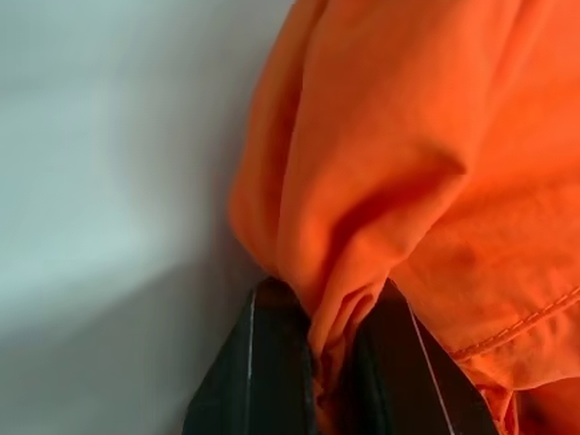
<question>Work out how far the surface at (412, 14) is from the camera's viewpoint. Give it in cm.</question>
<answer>roughly 7 centimeters</answer>
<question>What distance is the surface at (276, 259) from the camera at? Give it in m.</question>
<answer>roughly 0.08 meters</answer>
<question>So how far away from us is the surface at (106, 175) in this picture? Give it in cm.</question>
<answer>roughly 9 centimeters</answer>
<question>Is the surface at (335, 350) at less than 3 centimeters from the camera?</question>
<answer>no</answer>
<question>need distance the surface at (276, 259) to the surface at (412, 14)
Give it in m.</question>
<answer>roughly 0.04 meters</answer>
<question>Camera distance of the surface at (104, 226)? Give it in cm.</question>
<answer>roughly 9 centimeters</answer>
